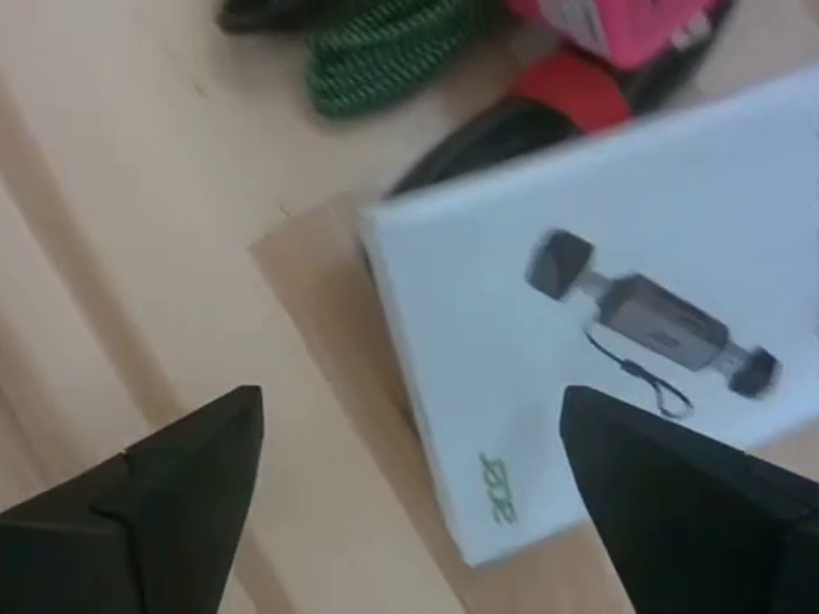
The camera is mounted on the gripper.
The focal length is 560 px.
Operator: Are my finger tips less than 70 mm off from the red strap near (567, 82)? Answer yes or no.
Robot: no
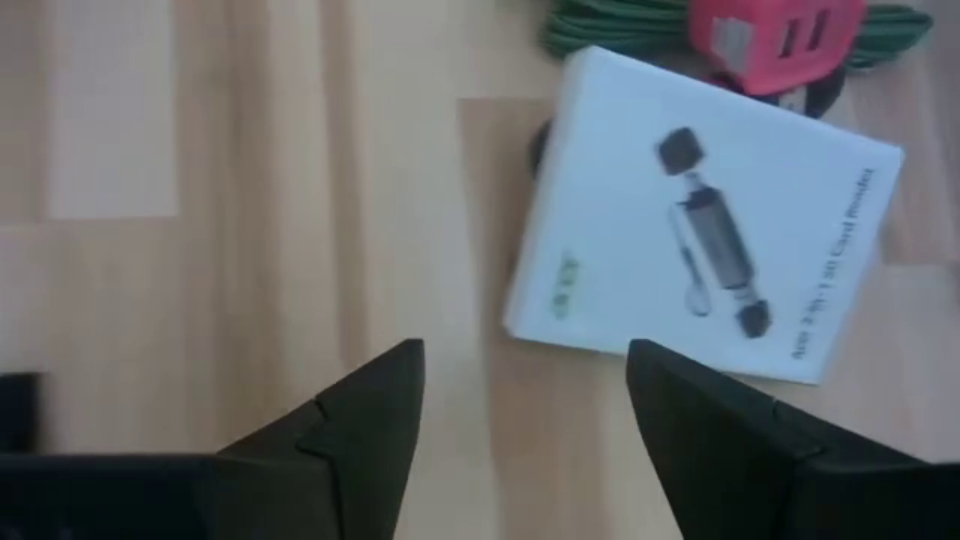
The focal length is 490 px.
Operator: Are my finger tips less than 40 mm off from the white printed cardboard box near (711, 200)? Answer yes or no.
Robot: no
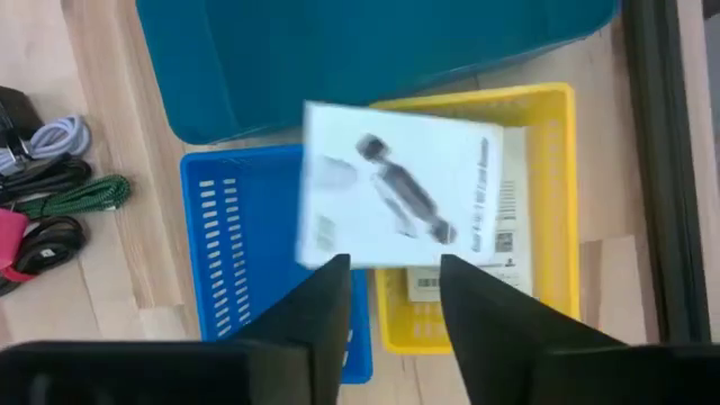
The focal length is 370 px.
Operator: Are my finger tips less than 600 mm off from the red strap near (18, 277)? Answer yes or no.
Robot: yes
